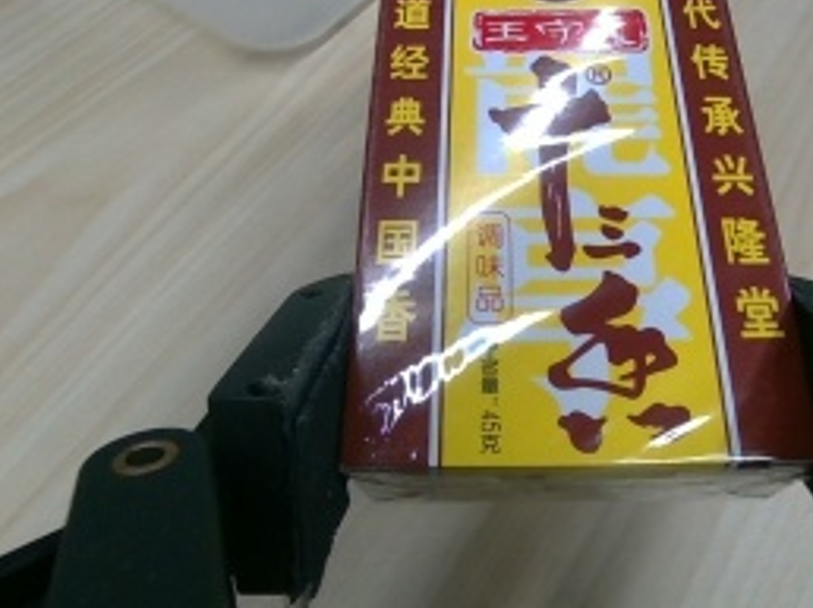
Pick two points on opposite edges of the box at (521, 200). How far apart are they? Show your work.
Actual size ≈ 5.3 cm
Edge pixels: (363, 200), (767, 200)
Size in pixels = 767 - 363 = 404 px
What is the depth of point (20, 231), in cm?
17.9
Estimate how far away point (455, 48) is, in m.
0.098
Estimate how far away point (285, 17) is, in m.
0.195
